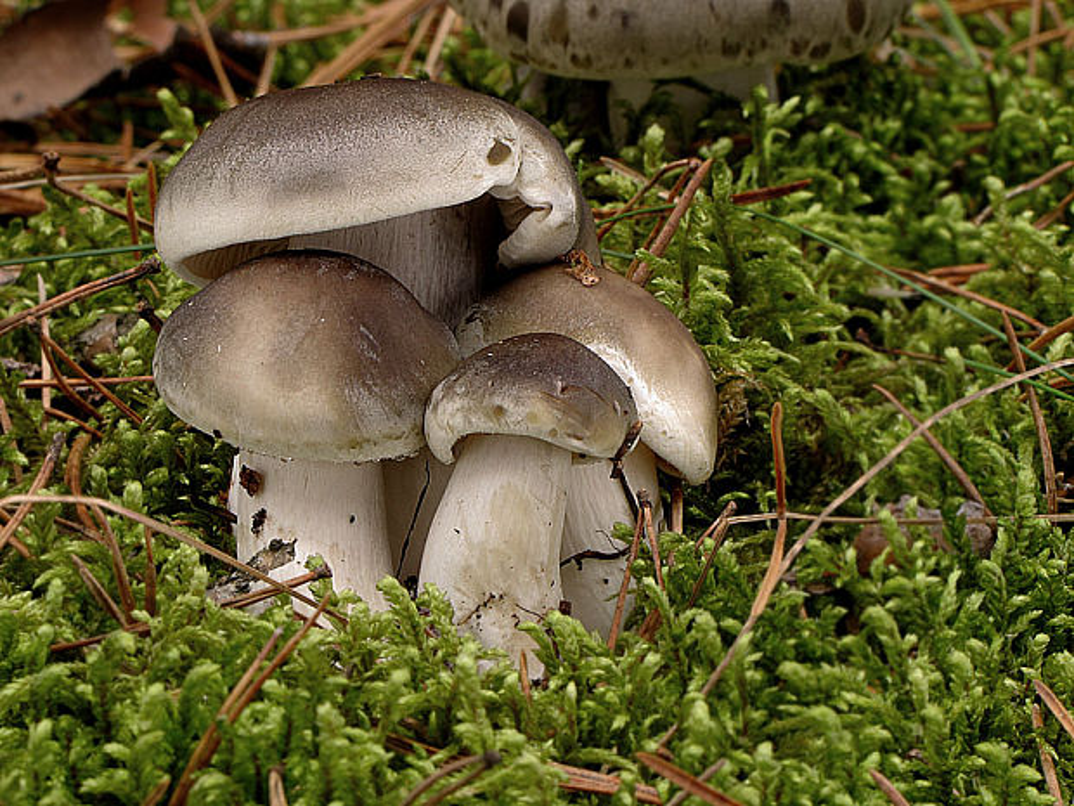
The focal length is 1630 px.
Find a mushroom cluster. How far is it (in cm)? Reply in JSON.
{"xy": [388, 364], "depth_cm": 27.7}
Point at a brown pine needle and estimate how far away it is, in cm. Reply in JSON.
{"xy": [1036, 422], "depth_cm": 34.3}
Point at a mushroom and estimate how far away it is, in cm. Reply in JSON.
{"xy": [380, 203], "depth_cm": 27.0}
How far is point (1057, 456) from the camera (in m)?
0.35
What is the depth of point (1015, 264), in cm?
39.8
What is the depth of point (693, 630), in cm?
27.6
